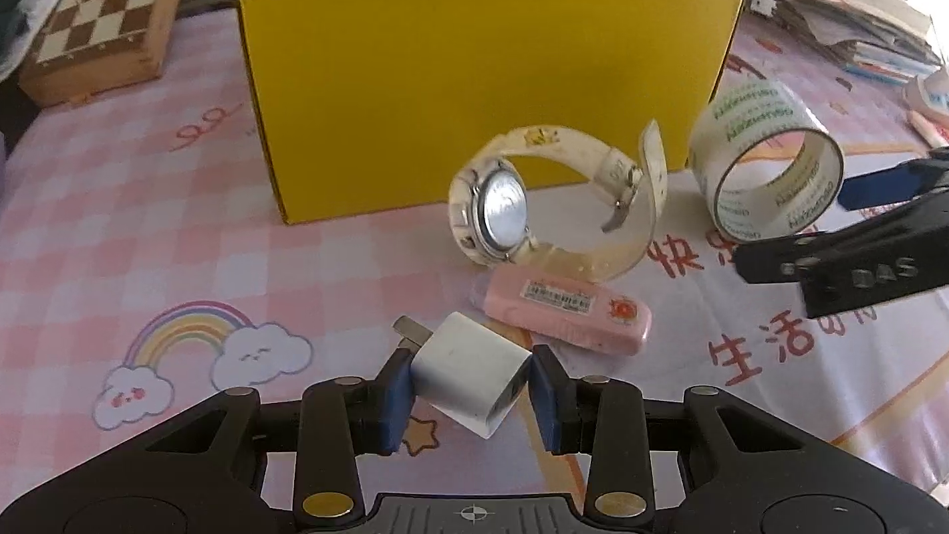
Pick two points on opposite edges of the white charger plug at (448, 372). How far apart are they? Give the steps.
Actual size ~ 2.7 cm
Edge pixels: (430, 403), (479, 323)
Apparent size = sqrt((479 - 430)**2 + (403 - 323)**2) = 94 px
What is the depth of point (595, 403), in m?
0.099
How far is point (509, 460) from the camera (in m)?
0.165
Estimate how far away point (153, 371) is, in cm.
17.4
